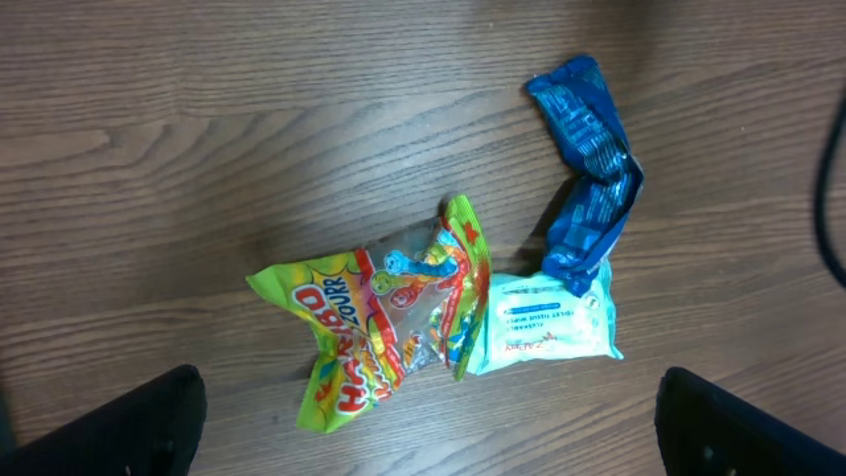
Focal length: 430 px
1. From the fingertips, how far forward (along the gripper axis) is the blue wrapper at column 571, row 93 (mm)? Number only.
261
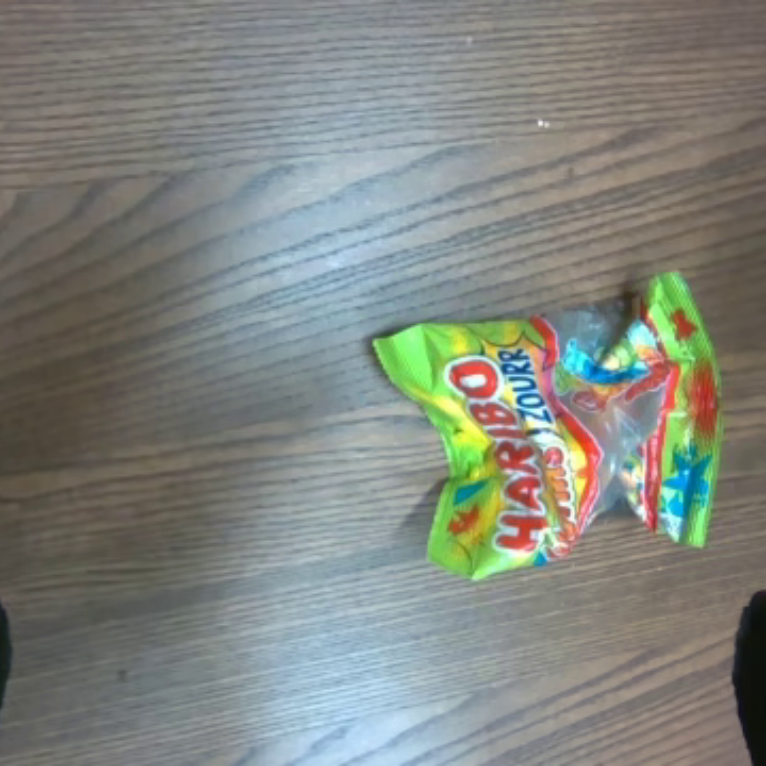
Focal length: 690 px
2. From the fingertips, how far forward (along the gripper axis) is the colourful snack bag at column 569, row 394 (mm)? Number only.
216
